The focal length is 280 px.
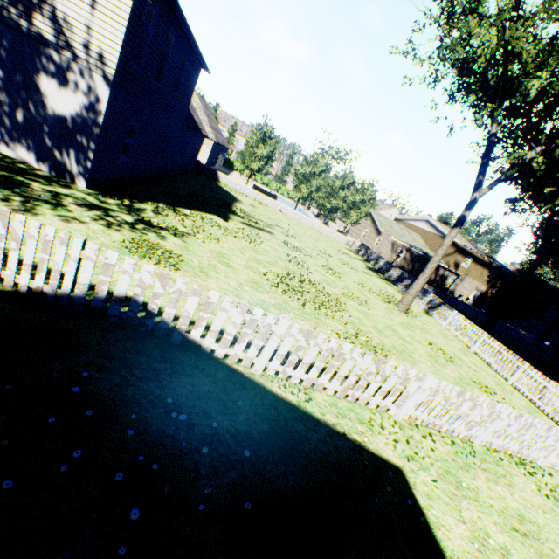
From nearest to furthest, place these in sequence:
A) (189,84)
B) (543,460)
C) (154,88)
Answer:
(543,460) → (154,88) → (189,84)

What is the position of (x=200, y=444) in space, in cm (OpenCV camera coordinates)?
(-104, 217, 368)

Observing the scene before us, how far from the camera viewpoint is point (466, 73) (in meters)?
13.3

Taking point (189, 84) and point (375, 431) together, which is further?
point (189, 84)

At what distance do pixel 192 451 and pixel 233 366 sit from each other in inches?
73.0

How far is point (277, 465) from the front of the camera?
12.8ft

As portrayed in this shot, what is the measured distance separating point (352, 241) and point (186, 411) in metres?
33.0

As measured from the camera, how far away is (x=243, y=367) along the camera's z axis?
5422 mm

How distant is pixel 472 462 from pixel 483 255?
142 feet

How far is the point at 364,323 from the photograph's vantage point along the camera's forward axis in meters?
11.2

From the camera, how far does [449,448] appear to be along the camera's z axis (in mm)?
6312

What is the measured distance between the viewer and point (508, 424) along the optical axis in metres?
6.82

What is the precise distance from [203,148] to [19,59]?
27.0 m

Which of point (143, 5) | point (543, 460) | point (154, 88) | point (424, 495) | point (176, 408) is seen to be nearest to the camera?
point (176, 408)

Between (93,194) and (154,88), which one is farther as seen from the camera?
(154,88)

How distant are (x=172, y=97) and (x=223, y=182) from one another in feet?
54.4

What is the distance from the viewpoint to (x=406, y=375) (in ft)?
19.2

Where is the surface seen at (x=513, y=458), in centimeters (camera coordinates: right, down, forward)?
(601, 462, 719)

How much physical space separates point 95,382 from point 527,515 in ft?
27.1

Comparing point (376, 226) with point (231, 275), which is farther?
point (376, 226)

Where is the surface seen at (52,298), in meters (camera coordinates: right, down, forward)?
(-3.63, 0.30, 4.48)

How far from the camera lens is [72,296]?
4531 millimetres

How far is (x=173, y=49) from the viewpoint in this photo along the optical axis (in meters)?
11.8
